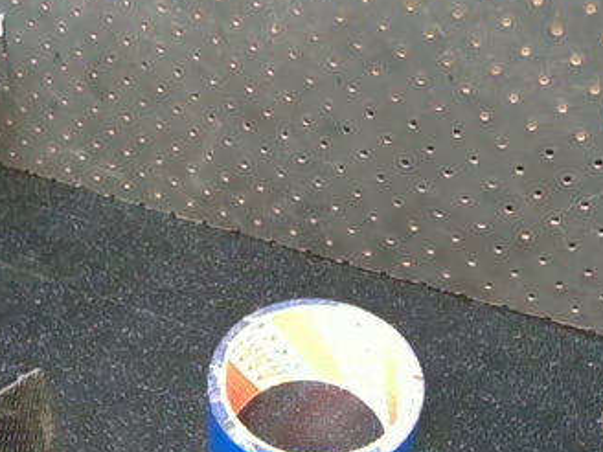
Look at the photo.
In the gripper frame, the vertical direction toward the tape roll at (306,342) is down.
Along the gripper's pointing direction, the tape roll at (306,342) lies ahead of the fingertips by 14.9 cm.
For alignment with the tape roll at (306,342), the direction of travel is left.
